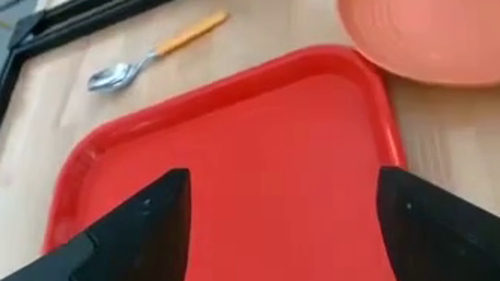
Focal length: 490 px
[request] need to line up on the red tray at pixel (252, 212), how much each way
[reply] 2 millimeters to the left and 167 millimeters down.
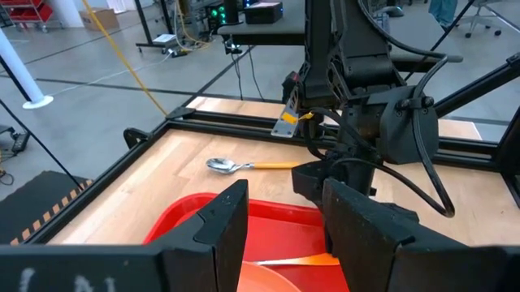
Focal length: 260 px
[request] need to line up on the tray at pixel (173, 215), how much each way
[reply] 162 millimeters to the left and 202 millimeters down.
